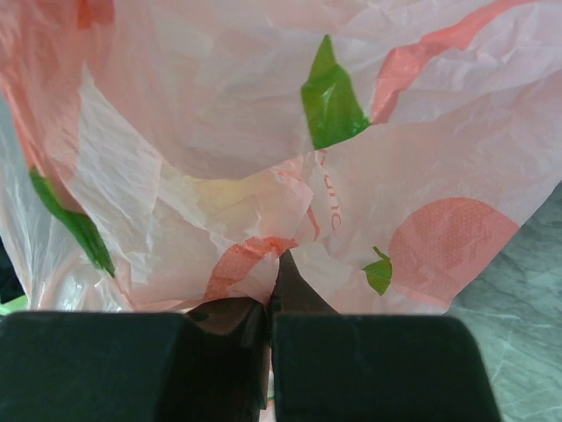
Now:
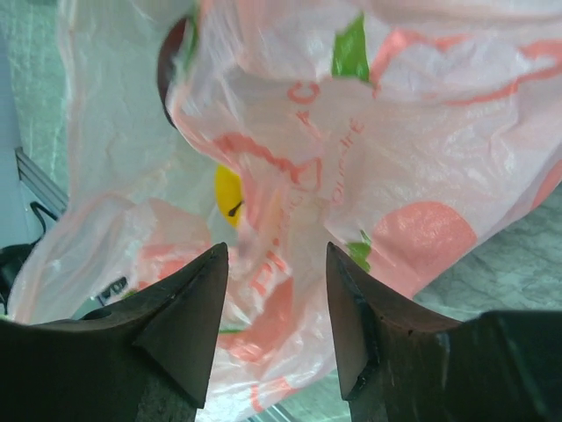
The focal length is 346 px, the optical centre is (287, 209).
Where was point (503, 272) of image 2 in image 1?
[535, 271]
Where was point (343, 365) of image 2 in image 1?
on the gripper
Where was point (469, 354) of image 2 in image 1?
on the gripper
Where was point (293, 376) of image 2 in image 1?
hidden
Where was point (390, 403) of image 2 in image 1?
on the gripper
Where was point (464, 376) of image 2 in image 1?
on the gripper
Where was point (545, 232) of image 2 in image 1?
out of view
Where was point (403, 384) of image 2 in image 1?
on the gripper
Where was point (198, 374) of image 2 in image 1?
on the gripper
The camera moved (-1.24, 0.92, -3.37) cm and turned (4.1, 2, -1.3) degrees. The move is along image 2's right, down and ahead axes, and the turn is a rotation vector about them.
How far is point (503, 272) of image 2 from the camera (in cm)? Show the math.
Same point in image 1: (535, 271)
Lens distortion: small
Without the rotation = (535, 271) rotated by (-4.1, -2, 1.3) degrees = (519, 301)
Shift in y = 301 - 272 = 29 px
Pixels from centre = 301 - 209 = 92 px
Depth = (focal length * move down - pixels from centre * move ahead) / shift = (346 * 0.92 - 92 * (-3.37)) / 29 = (318.32 - (-310.04)) / 29 = 628.36 / 29 = 21.7 cm
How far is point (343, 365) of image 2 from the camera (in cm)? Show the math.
Same point in image 1: it moves with the camera, so can't triangulate
Depth: about 10.1 cm
